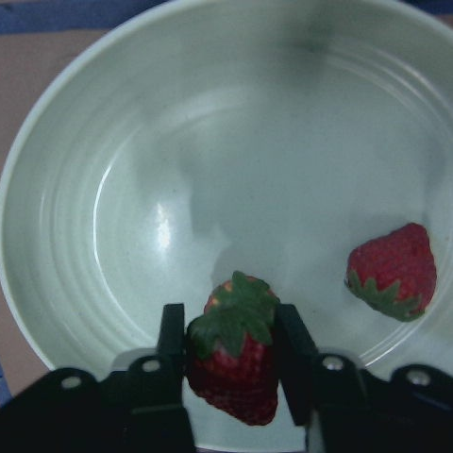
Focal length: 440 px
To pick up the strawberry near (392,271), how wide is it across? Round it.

About 3 cm across.

